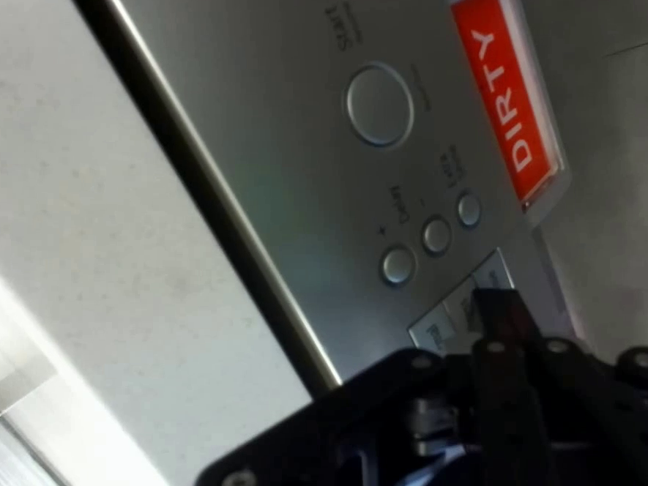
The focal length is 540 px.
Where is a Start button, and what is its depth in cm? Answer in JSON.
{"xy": [378, 106], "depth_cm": 14.6}
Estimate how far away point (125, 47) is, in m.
0.111
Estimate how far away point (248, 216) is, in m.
0.127
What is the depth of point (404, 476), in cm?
11.6
